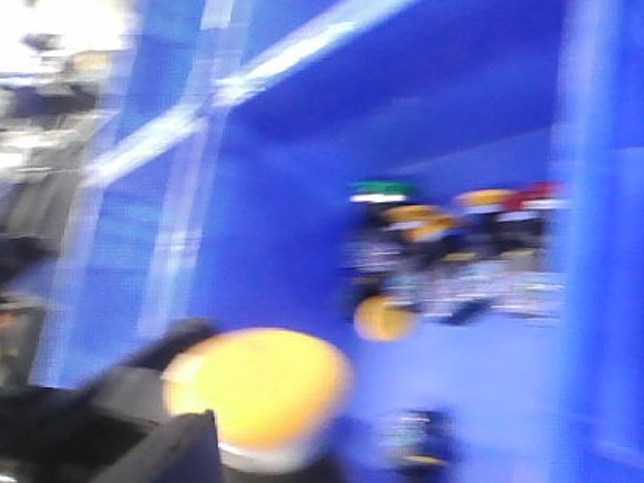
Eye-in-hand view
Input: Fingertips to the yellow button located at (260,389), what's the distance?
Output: 9.2 cm.
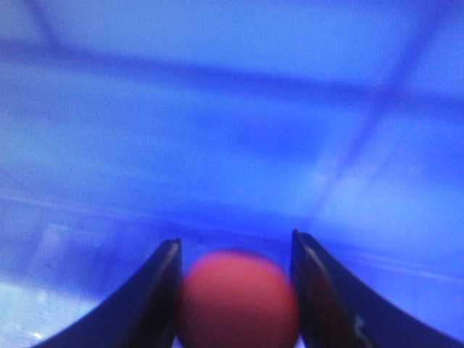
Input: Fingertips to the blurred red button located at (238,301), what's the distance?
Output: 2.1 cm.
